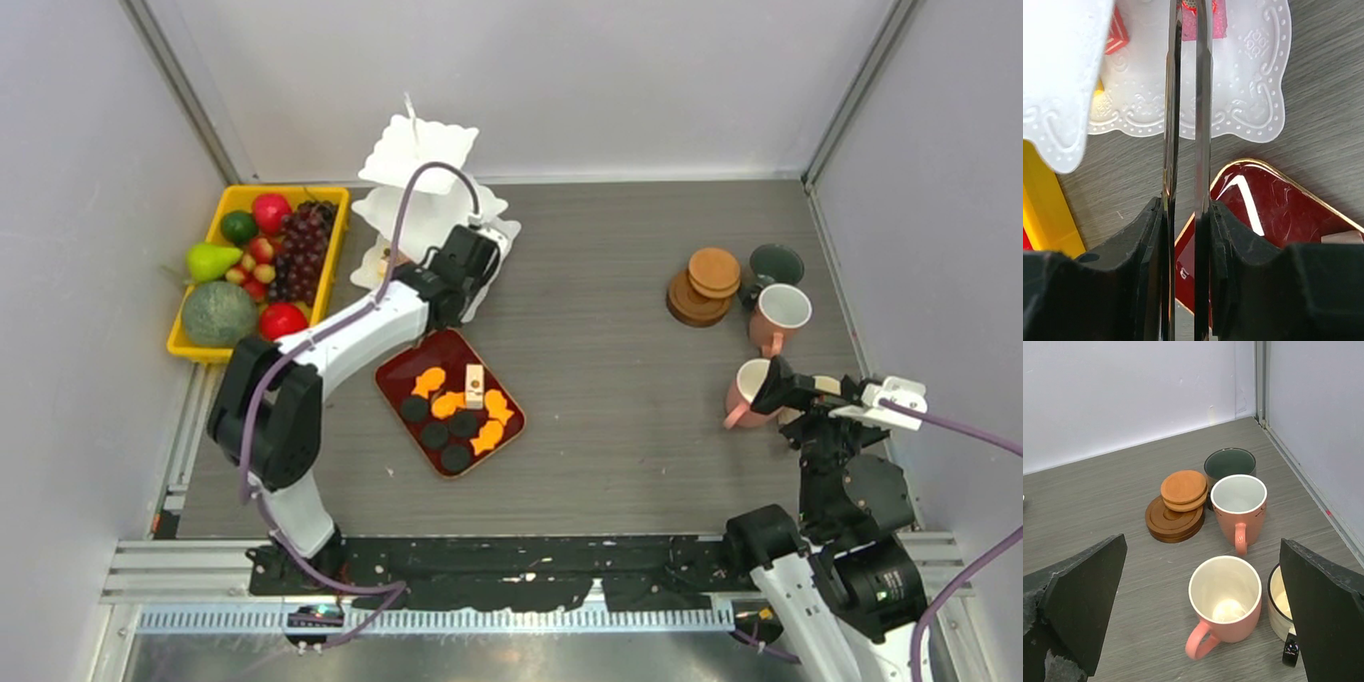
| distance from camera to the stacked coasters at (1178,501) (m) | 0.506 |
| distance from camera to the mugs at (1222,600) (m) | 0.375 |
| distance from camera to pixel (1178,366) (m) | 0.652 |
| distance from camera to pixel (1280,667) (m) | 0.335 |
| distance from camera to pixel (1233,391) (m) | 0.719 |
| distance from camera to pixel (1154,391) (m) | 0.681 |
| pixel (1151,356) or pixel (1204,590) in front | pixel (1204,590) |
